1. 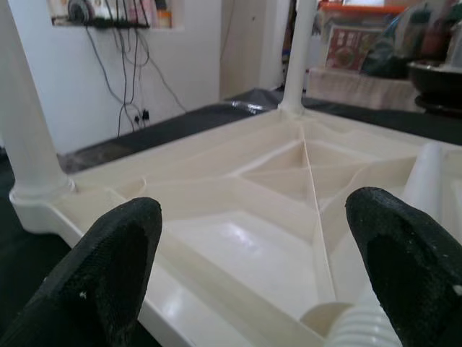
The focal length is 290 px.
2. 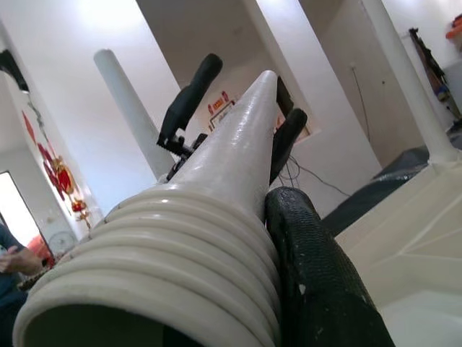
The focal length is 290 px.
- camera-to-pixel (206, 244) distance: 6.7 centimeters
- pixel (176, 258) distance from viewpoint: 6.4 centimeters
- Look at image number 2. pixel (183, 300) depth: 5.8 centimeters
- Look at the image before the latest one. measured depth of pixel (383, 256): 8.0 centimeters
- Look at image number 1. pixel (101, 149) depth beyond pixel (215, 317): 27.4 centimeters
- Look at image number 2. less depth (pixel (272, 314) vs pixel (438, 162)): pixel (272, 314)
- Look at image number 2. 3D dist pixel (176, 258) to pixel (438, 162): 60.4 centimeters
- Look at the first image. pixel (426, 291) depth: 6.4 centimeters
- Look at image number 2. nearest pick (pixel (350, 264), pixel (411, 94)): pixel (350, 264)
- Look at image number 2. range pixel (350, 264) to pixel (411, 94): 57.3 centimeters
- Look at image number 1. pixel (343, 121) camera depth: 50.3 centimeters
